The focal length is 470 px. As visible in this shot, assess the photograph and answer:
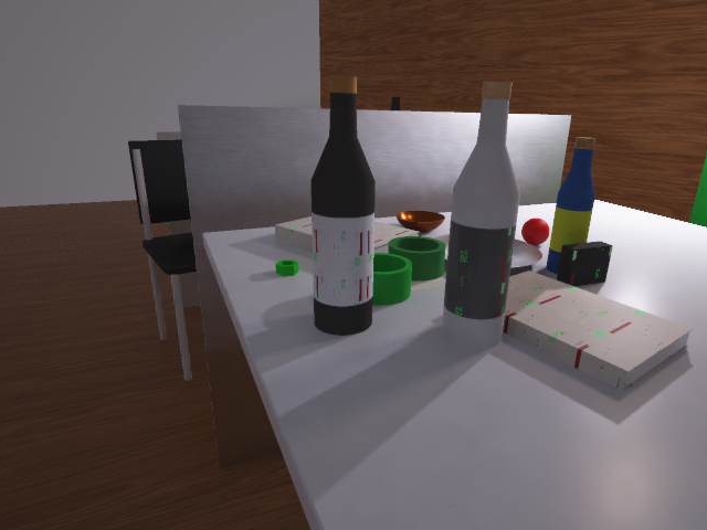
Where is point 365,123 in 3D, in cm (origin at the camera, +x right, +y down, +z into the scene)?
(3.3, -37.4, 123.0)

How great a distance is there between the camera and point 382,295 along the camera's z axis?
66.2cm

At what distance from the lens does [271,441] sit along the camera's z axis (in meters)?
1.443

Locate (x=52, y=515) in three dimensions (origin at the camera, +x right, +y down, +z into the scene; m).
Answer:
(-0.770, 0.645, 1.278)

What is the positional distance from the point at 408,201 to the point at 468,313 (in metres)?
0.852

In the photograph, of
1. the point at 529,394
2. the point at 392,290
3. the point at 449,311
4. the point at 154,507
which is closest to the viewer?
the point at 529,394

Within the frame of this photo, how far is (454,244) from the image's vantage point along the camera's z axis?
52.9 centimetres

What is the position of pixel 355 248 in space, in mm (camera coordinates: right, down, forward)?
(3, -19, 549)

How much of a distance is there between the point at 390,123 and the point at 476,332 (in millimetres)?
852

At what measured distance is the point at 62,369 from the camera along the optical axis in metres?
1.928

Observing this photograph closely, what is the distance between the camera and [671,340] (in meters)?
0.518

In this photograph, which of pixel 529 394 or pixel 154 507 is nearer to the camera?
pixel 529 394

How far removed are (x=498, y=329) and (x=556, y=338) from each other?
0.217 feet

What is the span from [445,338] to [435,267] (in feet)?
0.672

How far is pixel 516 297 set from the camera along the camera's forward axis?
63.6 cm

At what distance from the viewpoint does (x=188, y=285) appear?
7.951 ft

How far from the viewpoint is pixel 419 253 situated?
2.428 ft

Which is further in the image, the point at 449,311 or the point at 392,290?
the point at 392,290

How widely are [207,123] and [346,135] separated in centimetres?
67.8

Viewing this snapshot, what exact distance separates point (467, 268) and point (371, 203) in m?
0.135

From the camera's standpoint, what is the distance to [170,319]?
233.0 centimetres

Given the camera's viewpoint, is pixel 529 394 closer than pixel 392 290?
Yes

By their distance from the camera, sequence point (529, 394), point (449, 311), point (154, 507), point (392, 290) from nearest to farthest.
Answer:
point (529, 394) → point (449, 311) → point (392, 290) → point (154, 507)
